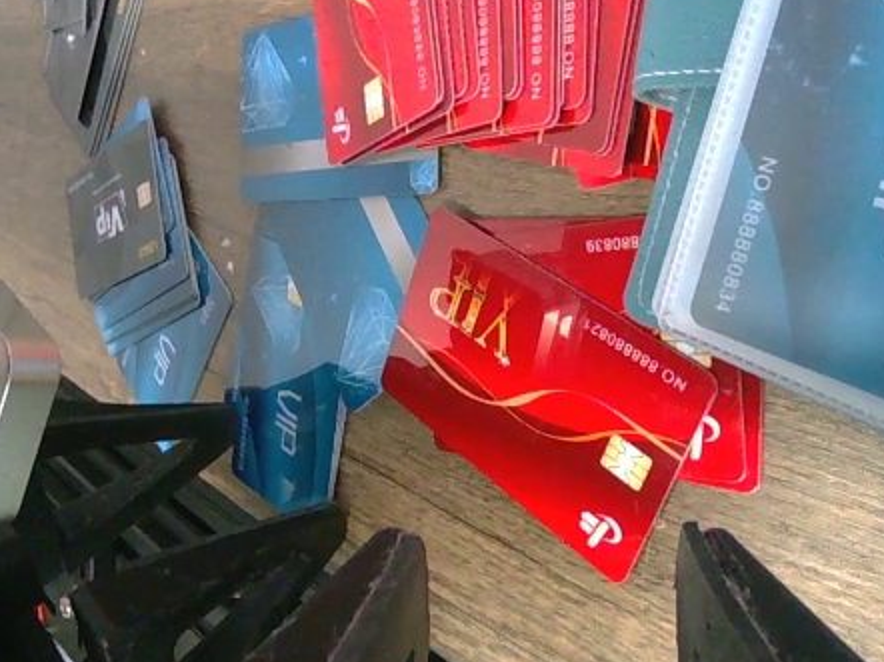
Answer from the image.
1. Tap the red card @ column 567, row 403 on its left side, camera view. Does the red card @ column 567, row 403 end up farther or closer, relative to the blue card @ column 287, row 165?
farther
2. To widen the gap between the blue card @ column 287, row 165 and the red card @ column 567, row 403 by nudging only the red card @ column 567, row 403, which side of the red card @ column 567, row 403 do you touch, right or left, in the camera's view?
left
